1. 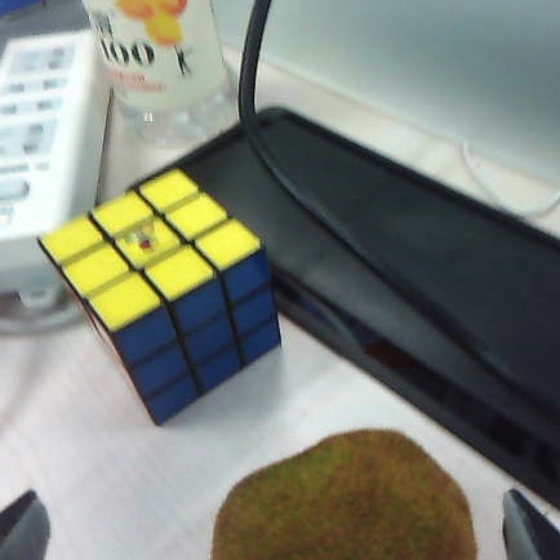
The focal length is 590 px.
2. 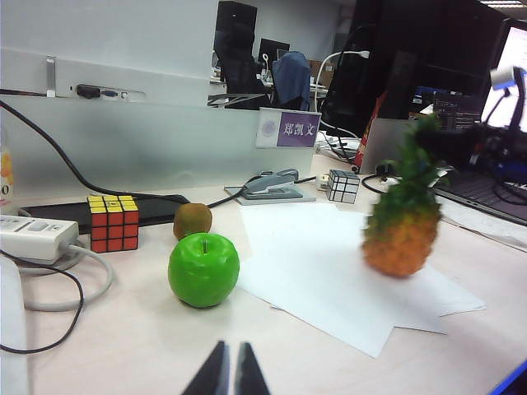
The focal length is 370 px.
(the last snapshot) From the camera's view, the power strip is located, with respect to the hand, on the left.
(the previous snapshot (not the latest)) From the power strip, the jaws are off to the right as seen in the photo.
